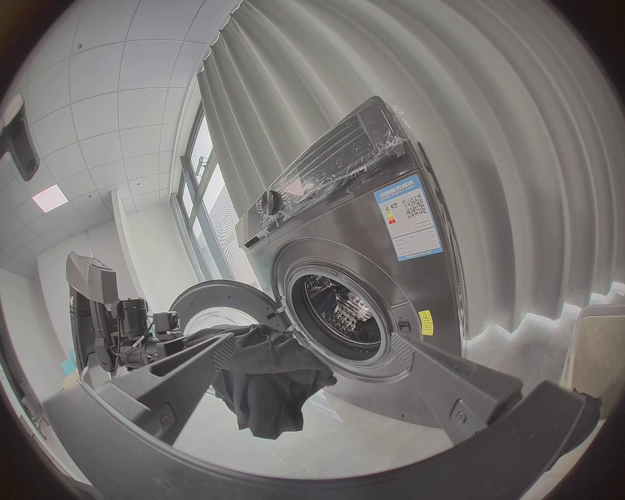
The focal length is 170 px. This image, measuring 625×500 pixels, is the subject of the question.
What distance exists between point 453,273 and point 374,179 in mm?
174

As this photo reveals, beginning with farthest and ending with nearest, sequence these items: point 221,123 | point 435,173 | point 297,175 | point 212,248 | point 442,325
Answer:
point 212,248
point 221,123
point 435,173
point 297,175
point 442,325

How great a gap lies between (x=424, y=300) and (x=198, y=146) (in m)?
2.99

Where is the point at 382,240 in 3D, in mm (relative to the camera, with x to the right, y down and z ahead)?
(106, -14, 247)

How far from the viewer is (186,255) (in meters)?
3.23

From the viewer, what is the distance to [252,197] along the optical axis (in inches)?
42.53

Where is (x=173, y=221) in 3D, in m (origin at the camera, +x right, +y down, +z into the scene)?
(-3.177, -0.637, 3.164)

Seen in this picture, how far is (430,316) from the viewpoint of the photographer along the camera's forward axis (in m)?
0.23

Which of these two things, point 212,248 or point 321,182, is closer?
point 321,182

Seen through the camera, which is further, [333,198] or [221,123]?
[221,123]

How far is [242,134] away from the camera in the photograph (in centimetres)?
91.8

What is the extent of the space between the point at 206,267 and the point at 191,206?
1.36 meters

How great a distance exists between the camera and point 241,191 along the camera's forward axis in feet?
3.78

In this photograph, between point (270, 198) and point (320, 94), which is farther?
point (320, 94)

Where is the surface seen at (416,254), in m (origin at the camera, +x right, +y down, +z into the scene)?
(0.148, 0.006, 0.219)

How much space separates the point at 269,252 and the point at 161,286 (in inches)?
143.59

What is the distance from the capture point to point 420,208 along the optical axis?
19.5 cm

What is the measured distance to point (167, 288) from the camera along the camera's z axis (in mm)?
2705

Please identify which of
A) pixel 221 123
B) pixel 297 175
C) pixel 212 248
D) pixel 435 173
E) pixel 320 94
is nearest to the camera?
pixel 297 175

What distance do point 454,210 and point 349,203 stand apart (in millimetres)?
453

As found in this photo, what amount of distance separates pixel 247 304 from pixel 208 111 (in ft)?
5.49

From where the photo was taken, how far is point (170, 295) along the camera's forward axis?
8.872 feet

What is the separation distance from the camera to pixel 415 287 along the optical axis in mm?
234
